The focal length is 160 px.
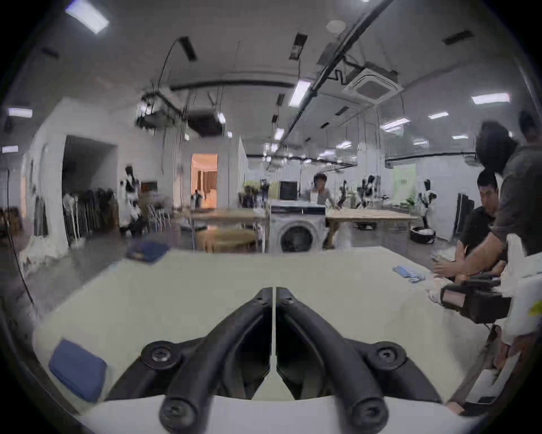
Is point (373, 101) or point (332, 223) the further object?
point (373, 101)

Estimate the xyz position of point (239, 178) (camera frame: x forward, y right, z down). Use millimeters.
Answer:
(6537, -1344, -1641)

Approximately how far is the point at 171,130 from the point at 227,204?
3790mm

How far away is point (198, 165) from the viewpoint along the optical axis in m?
5.927

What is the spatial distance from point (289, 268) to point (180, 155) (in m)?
6.535

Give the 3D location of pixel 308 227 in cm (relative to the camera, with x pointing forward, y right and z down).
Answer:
(161.6, 38.0, 10.3)

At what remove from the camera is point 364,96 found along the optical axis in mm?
2511

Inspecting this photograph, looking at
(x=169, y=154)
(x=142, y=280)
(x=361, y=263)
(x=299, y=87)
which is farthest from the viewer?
(x=169, y=154)

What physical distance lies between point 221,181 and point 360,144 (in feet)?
20.409

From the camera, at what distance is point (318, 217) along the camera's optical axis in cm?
160.6

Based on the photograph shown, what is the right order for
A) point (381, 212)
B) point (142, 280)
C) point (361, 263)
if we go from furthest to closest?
point (381, 212), point (361, 263), point (142, 280)

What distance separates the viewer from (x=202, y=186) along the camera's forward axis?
6125mm

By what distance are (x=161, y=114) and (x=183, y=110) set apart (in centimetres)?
98.1

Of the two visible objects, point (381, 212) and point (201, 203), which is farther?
point (201, 203)

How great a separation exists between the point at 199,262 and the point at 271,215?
85.2cm

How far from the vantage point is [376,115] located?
209.72 inches

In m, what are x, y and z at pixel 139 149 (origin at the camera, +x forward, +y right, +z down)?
(3.788, -4.317, -2.223)

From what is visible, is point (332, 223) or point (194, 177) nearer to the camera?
point (332, 223)

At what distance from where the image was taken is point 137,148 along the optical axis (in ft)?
12.077

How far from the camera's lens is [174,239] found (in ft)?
9.345

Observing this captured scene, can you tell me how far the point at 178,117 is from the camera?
4.714 meters

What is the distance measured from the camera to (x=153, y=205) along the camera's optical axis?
3824 millimetres

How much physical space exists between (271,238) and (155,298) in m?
1.214
